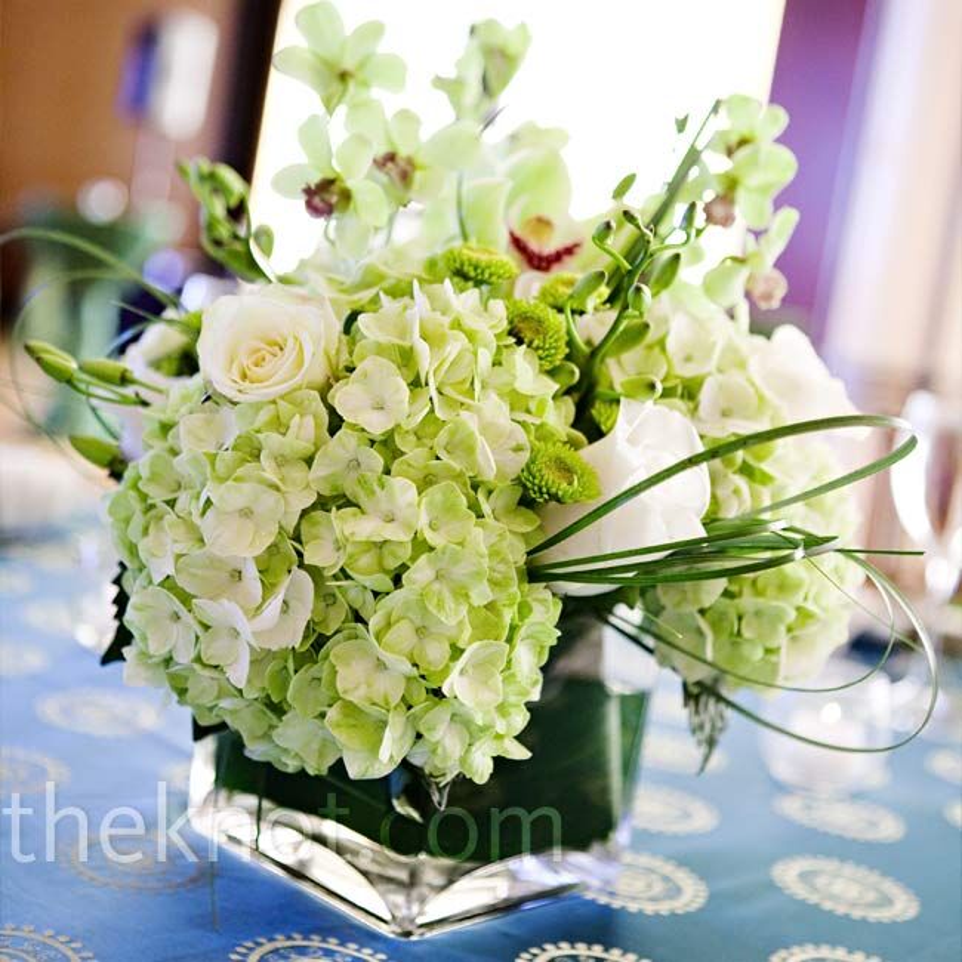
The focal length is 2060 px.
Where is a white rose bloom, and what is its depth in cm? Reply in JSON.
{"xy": [644, 511], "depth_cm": 71.7}
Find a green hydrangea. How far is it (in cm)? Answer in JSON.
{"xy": [354, 551], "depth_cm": 69.6}
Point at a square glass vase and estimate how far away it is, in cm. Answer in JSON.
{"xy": [461, 831], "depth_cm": 77.4}
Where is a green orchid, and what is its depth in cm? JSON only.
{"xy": [336, 185], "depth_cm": 77.8}
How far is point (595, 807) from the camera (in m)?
0.829
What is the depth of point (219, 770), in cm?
80.5
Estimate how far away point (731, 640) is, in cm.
79.9
